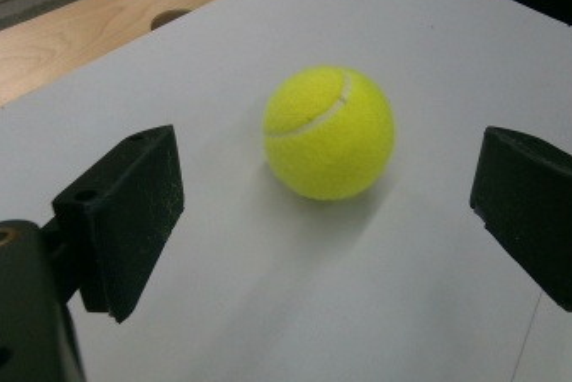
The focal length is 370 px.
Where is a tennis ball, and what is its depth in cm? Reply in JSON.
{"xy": [326, 123], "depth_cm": 15.7}
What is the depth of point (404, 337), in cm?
16.5
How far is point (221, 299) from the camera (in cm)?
16.4
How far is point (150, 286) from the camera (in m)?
0.16
